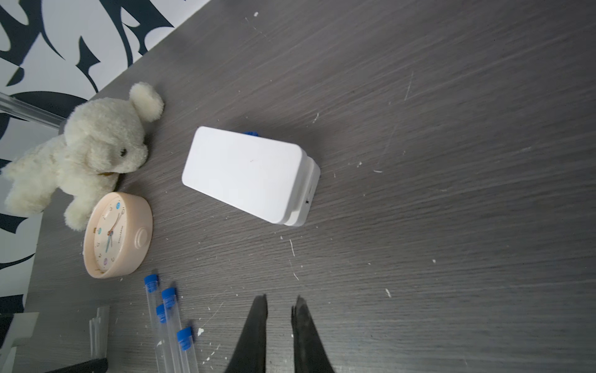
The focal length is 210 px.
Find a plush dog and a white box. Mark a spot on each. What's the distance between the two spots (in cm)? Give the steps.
Plush dog: pixel (96, 145), depth ≈ 29.4 cm
White box: pixel (245, 171), depth ≈ 19.7 cm
Offset in the image plane ≈ 23.4 cm
Depth offset = 29.4 − 19.7 = 9.7 cm
Distance = √(offset in the image plane² + depth offset²) = √(23.4² + 9.7²) = 25.3 cm
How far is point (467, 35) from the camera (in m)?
0.18
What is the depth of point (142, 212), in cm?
32.3
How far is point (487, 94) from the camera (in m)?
0.17
